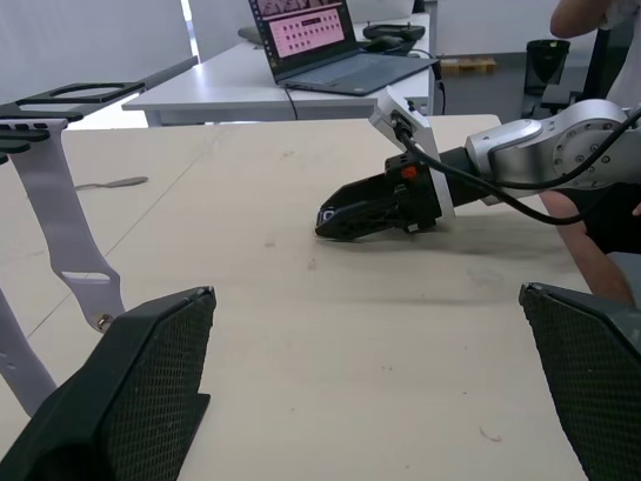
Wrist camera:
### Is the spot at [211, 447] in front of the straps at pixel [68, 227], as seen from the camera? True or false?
false

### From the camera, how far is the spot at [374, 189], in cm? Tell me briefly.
Relative to the camera, the spot at [374, 189] sits at a depth of 38 cm.

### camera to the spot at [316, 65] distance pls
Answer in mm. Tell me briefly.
The spot at [316, 65] appears at a camera distance of 1090 mm.

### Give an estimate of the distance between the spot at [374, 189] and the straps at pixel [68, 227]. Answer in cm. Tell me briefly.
Going straight from the spot at [374, 189] to the straps at pixel [68, 227] covers 25 cm.

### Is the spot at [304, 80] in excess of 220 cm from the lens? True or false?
false

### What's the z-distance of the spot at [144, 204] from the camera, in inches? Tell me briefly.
From where the picture was taken, the spot at [144, 204] is about 20 in away.

